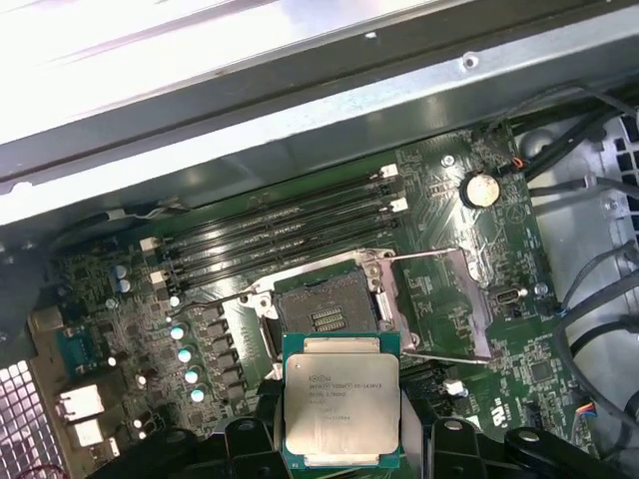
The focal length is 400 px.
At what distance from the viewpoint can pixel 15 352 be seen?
8.31 inches

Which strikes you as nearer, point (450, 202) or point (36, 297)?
point (36, 297)

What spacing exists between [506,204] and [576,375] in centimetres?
11.7

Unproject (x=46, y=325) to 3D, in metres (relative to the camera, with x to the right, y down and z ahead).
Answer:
(-0.159, 0.048, 0.228)

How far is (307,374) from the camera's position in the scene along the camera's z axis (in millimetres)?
142

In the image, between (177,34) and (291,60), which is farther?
(177,34)

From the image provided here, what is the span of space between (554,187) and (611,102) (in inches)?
2.27

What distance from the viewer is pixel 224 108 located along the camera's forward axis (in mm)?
96

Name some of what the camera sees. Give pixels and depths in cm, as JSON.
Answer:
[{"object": "cpu", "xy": [341, 404], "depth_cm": 14.1}, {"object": "board", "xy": [469, 289], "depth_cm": 25.1}]

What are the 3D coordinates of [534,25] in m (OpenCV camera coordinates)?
(0.053, -0.054, 0.096)

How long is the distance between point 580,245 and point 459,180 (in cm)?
9.8

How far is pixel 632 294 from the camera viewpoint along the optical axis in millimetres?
264

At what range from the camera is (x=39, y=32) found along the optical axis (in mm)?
263

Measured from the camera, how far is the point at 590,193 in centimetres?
26.1

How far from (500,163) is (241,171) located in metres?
0.163

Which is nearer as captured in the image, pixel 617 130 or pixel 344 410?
pixel 344 410

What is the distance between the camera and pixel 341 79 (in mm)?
97

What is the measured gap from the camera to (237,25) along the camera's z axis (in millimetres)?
265
